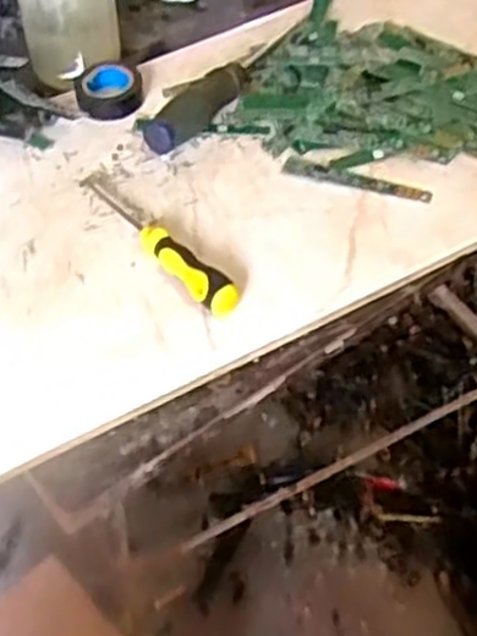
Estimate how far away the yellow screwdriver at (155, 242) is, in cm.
57.8
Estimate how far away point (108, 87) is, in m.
0.679
